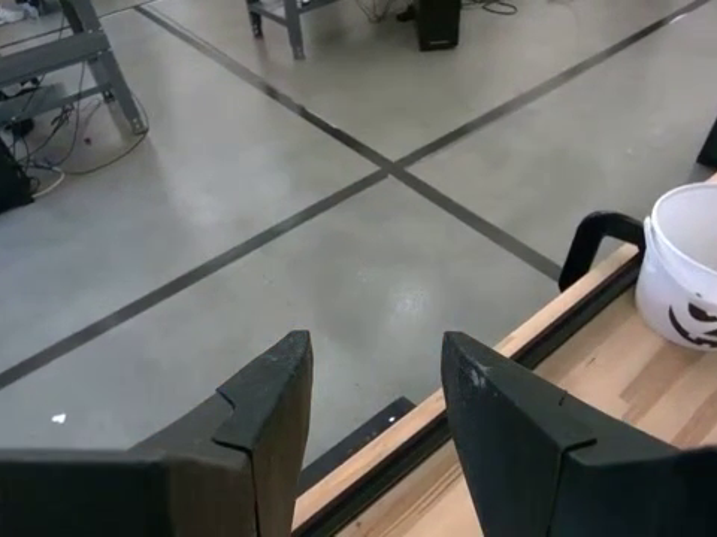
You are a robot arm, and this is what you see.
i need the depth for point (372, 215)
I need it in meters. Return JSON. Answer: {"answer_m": 2.043}
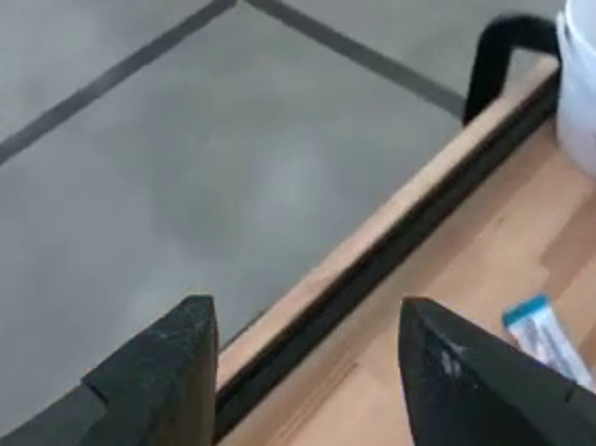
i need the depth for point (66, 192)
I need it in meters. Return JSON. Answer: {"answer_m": 1.718}
